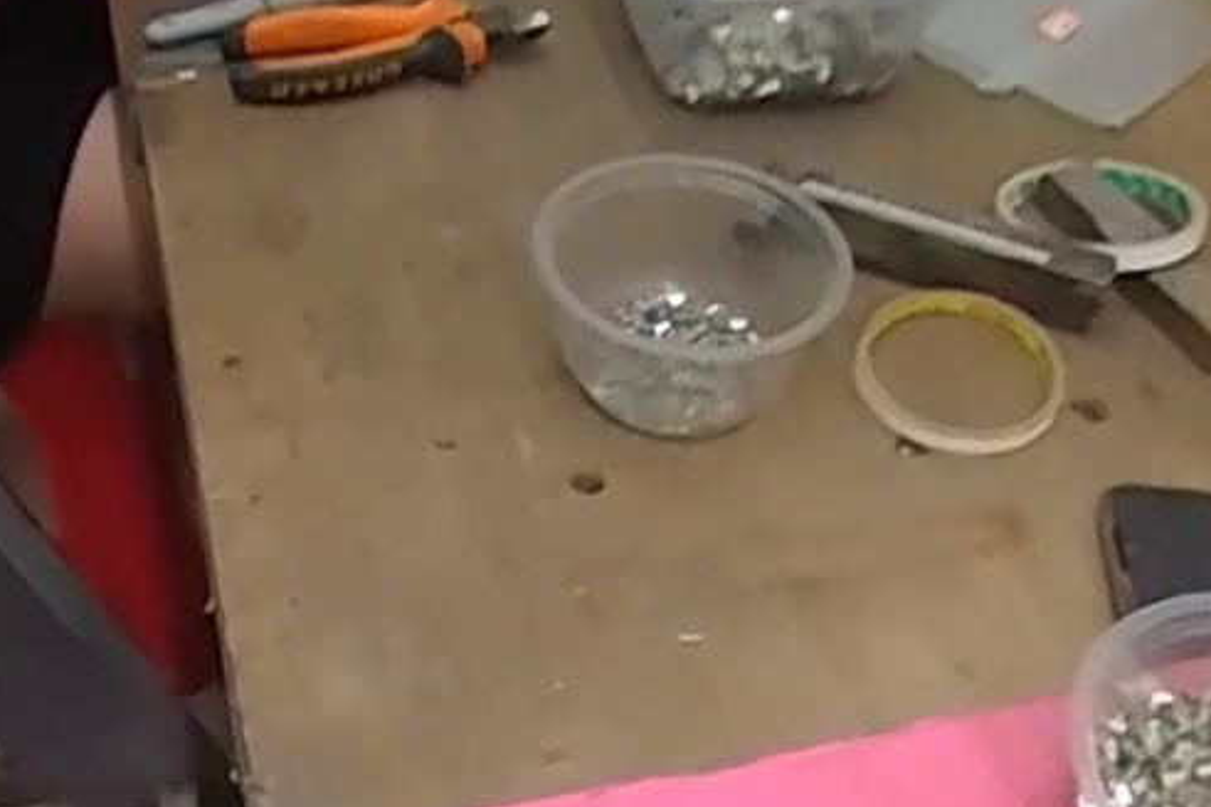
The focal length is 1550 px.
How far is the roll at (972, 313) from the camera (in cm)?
62.1
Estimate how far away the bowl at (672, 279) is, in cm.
60.3
